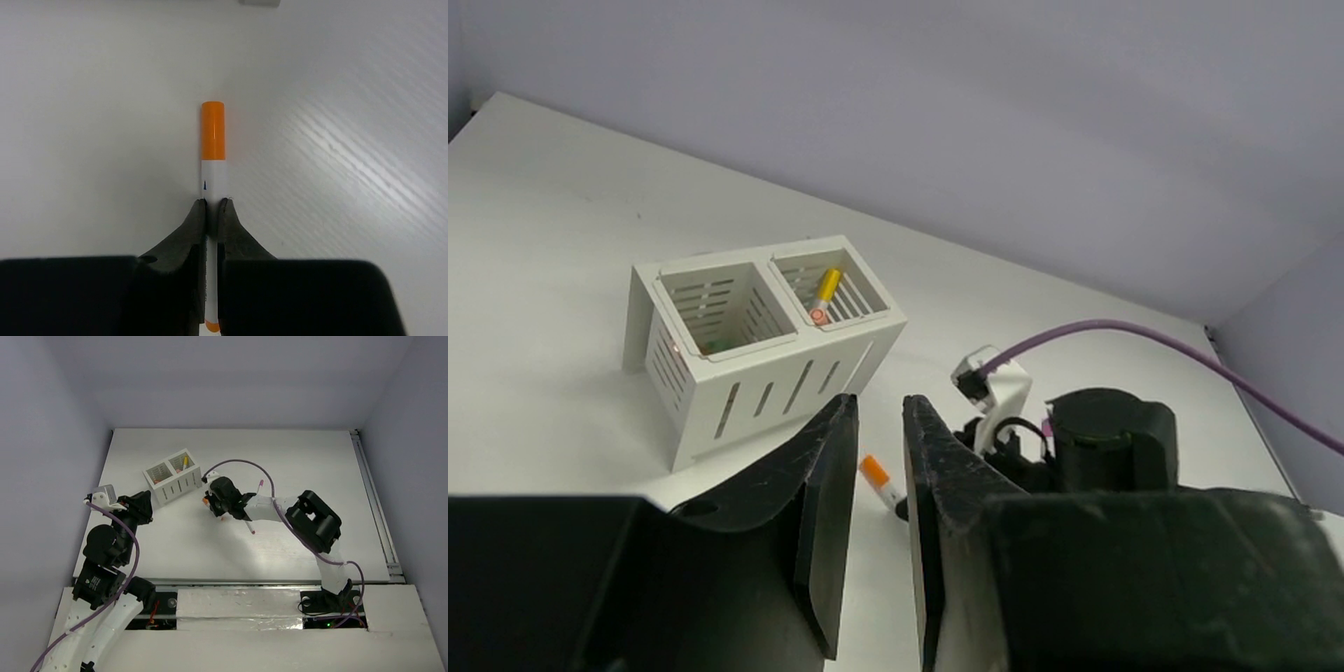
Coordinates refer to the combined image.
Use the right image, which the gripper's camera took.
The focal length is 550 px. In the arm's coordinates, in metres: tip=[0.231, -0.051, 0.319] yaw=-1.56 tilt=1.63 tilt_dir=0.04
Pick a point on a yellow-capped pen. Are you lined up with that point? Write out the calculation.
Yellow-capped pen: pixel (825, 288)
Where the gripper would land if lowered vertically: (702, 662)
Offset right in the image ≈ 0.027 m
Offset up in the image ≈ 0.283 m
Image right, in the arm's axes = (cos(yaw), sin(yaw)) = (cos(-1.56), sin(-1.56)) = (0.011, -1.000)
Image up, in the arm's axes = (-sin(yaw), cos(yaw)) = (1.000, 0.011)
Move = offset right × image right + offset up × image up = 0.027 × (0.011, -1.000) + 0.283 × (1.000, 0.011) = (0.283, -0.024) m
New position = tip + move = (0.231, -0.051) + (0.283, -0.024) = (0.514, -0.075) m
Length of the move = √(0.283² + (-0.024)²) = 0.284 m
Lined up (within 0.02 m)? 0.284 ≥ 0.02, so no
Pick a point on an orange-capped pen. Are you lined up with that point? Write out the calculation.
Orange-capped pen: pixel (878, 480)
Where the gripper would land if lowered vertically: (702, 662)
Offset right in the image ≈ 0.121 m
Offset up in the image ≈ 0.160 m
Image right, in the arm's axes = (cos(yaw), sin(yaw)) = (cos(-1.56), sin(-1.56)) = (0.011, -1.000)
Image up, in the arm's axes = (-sin(yaw), cos(yaw)) = (1.000, 0.011)
Move = offset right × image right + offset up × image up = 0.121 × (0.011, -1.000) + 0.160 × (1.000, 0.011) = (0.161, -0.119) m
New position = tip + move = (0.231, -0.051) + (0.161, -0.119) = (0.392, -0.170) m
Length of the move = √(0.161² + (-0.119)²) = 0.200 m
Lined up (within 0.02 m)? 0.200 ≥ 0.02, so no
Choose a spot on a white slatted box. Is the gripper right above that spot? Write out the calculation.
White slatted box: pixel (777, 379)
Where the gripper would land if lowered vertically: (702, 662)
Offset right in the image ≈ 0.001 m
Offset up in the image ≈ 0.171 m
Image right, in the arm's axes = (cos(yaw), sin(yaw)) = (cos(-1.56), sin(-1.56)) = (0.011, -1.000)
Image up, in the arm's axes = (-sin(yaw), cos(yaw)) = (1.000, 0.011)
Move = offset right × image right + offset up × image up = 0.001 × (0.011, -1.000) + 0.171 × (1.000, 0.011) = (0.171, 0.001) m
New position = tip + move = (0.231, -0.051) + (0.171, 0.001) = (0.402, -0.050) m
Length of the move = √(0.171² + 0.001²) = 0.171 m
Lined up (within 0.02 m)? 0.171 ≥ 0.02, so no
